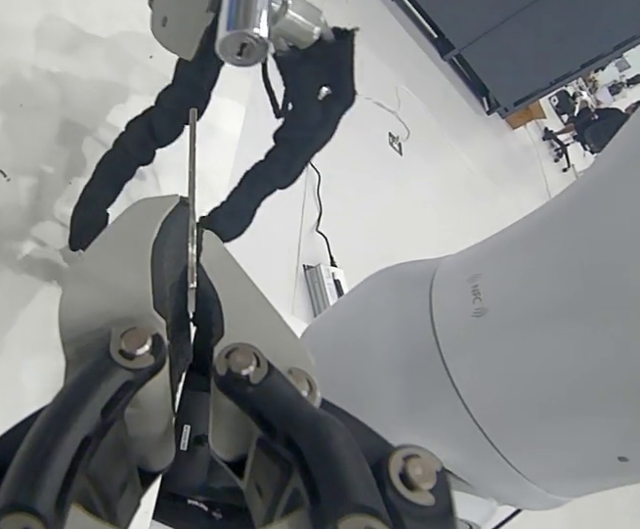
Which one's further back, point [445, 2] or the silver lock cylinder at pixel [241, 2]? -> point [445, 2]
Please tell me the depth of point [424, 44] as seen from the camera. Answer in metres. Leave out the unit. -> 4.29
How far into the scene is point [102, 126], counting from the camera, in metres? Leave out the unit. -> 0.42
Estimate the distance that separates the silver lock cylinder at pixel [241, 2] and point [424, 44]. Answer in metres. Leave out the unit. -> 4.62
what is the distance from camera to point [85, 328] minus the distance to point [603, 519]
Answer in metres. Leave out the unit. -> -2.68
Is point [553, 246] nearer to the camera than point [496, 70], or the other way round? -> point [553, 246]
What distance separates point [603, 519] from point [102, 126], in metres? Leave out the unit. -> 3.22
